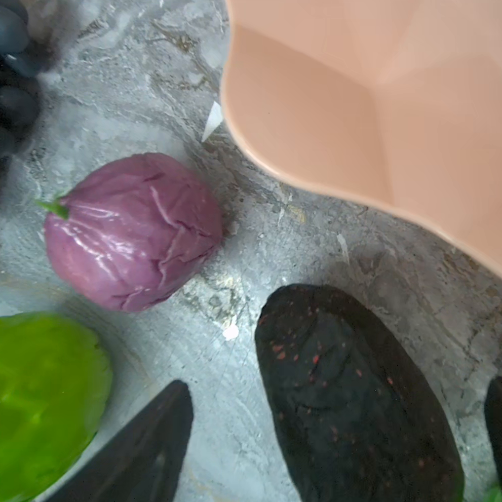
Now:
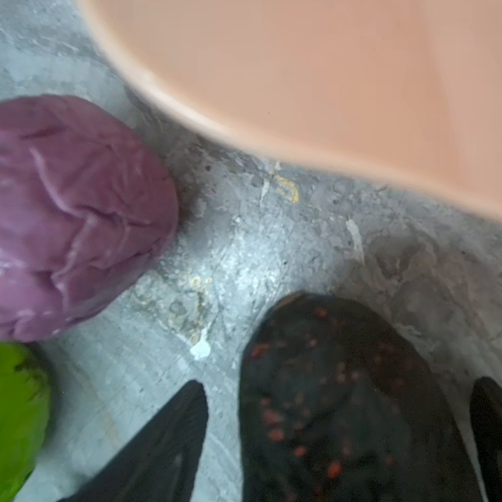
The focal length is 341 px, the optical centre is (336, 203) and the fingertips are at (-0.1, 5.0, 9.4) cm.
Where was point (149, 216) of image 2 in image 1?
[210, 230]
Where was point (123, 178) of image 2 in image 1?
[197, 205]
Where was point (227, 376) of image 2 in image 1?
[250, 351]
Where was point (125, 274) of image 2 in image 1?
[191, 269]
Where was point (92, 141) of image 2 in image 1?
[180, 182]
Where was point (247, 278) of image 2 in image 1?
[268, 277]
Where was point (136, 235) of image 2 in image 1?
[202, 242]
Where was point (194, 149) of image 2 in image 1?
[232, 187]
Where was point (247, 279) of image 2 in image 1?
[268, 278]
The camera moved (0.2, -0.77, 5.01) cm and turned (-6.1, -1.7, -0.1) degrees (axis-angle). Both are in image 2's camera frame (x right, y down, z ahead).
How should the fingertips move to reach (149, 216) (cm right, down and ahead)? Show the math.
Match in image 1: (210, 230)
Lens distortion: small
Without the rotation = (210, 230) rotated by (6.1, 1.7, 0.1) degrees = (222, 193)
Shift in x = 222 - 149 = 73 px
Pixels from centre = 222 - 336 = -114 px
Depth = (focal length × move right - pixels from centre × move ahead) / shift = (341 × 0.2 - (-114) × 5.01) / 73 = (68.2 - (-571.14)) / 73 = 639.34 / 73 = 8.8 cm
Right of the camera = (x - centre x) × depth / focal length = (149 - 336) × 8.8 / 341 = -4.8 cm
Down from the camera = (y - centre y) × depth / focal length = (216 - 203) × 8.8 / 341 = 0.3 cm
Offset = (right, down, depth) - fingertips = (-4.8, 0.3, 8.8) - (-0.1, 5.0, 9.4) = (-4.7, -4.7, -0.6) cm
Is that point where the fingertips would close? no
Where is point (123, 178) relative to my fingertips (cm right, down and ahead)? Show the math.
Match in image 1: (197, 205)
Lens distortion: small
Without the rotation = (197, 205) rotated by (6.1, 1.7, 0.1) degrees = (208, 169)
Shift in x = 208 - 123 = 85 px
Pixels from centre = 208 - 336 = -128 px
Depth = (focal length × move right - pixels from centre × move ahead) / shift = (341 × 0.2 - (-128) × 5.01) / 85 = (68.2 - (-641.28)) / 85 = 709.48 / 85 = 8.3 cm
Right of the camera = (x - centre x) × depth / focal length = (123 - 336) × 8.3 / 341 = -5.2 cm
Down from the camera = (y - centre y) × depth / focal length = (178 - 203) × 8.3 / 341 = -0.6 cm
Offset = (right, down, depth) - fingertips = (-5.2, -0.6, 8.3) - (-0.1, 5.0, 9.4) = (-5.1, -5.6, -1.1) cm
Is that point where the fingertips would close? no
